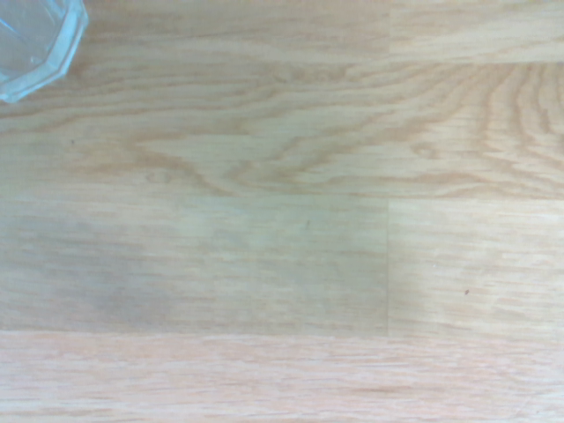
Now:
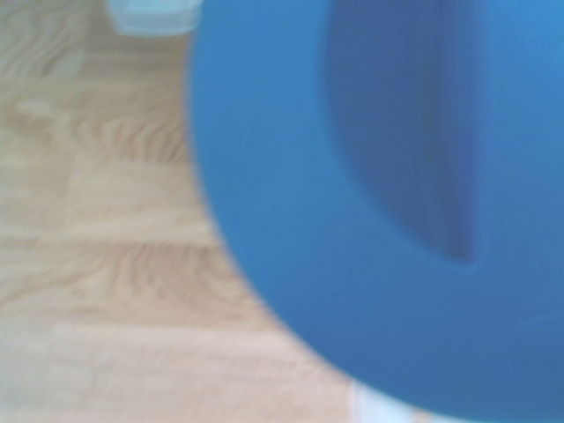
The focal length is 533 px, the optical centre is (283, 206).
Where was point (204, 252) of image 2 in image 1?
out of view
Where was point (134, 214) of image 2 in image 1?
[508, 15]
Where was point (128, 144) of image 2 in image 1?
out of view
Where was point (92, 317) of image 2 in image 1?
[454, 188]
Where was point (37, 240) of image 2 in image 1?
[350, 65]
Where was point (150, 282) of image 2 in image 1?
[545, 127]
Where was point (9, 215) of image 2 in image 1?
[300, 27]
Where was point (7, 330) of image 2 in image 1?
[315, 214]
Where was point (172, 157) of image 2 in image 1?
out of view
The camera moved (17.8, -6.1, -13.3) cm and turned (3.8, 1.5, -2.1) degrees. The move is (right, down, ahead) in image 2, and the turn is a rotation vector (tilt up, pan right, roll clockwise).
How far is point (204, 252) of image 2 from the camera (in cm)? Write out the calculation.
In image 1: out of view, so can't triangulate
Estimated depth ≈ 34.1 cm
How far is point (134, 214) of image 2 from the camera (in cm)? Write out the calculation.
In image 1: (508, 15)
Lens distortion: small
Without the rotation = (508, 15) rotated by (-3.8, -1.5, 2.1) degrees = (493, 64)
Shift in x = 493 − 134 = 359 px
Pixels from centre = 493 − 283 = 210 px
Depth = (focal length × move right − pixels from centre × move ahead) / shift = (533 × 17.8 − 210 × (-13.3)) / 359 = (9487.4 − (-2793)) / 359 = 12280.4 / 359 = 34.2 cm
